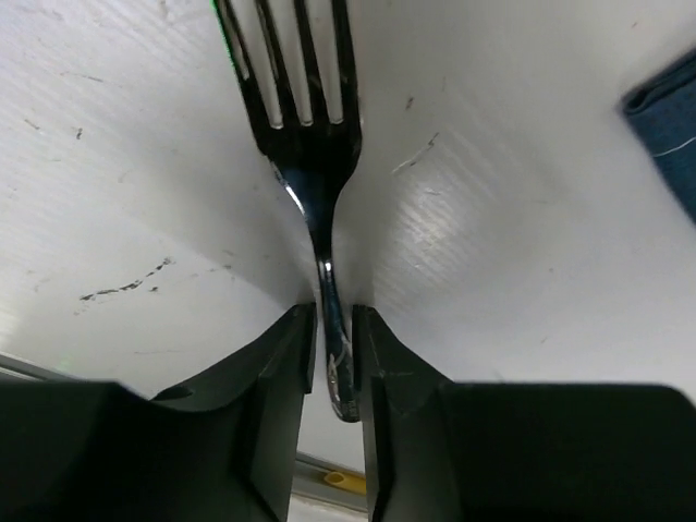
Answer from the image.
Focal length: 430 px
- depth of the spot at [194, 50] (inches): 3.5
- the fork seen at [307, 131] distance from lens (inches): 3.9
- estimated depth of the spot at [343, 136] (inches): 3.9
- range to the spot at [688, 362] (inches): 6.7
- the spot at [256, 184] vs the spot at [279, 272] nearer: spot at [256, 184]
